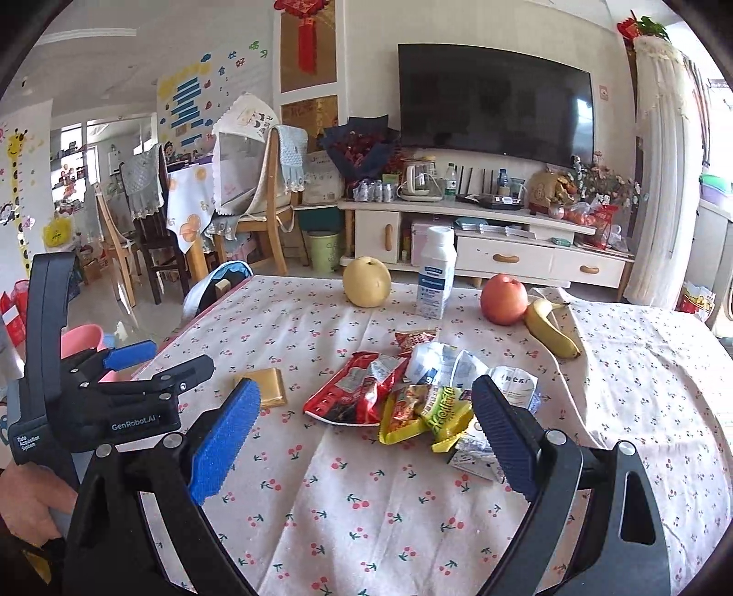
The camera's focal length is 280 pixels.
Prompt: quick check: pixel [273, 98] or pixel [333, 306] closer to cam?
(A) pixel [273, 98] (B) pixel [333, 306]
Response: B

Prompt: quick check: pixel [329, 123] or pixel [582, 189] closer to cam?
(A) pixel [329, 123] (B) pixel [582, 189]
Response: B

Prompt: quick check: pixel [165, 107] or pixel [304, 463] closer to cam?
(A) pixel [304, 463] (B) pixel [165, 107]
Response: A

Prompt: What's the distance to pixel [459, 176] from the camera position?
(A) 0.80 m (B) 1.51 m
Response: B

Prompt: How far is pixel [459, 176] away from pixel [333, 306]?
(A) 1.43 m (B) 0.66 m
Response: A

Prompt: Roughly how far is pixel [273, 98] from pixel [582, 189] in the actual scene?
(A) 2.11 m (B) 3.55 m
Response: A

